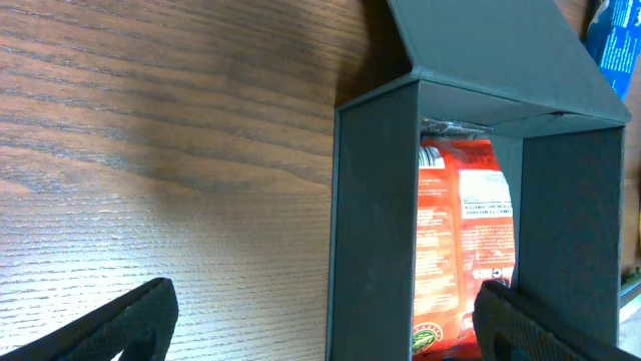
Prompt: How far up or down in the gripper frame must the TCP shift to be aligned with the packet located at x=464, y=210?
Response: 3.6 cm down.

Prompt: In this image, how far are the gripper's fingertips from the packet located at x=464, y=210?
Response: 14.5 cm.

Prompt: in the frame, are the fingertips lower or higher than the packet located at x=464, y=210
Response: Lower.

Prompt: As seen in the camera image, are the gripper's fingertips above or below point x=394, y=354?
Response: Above.

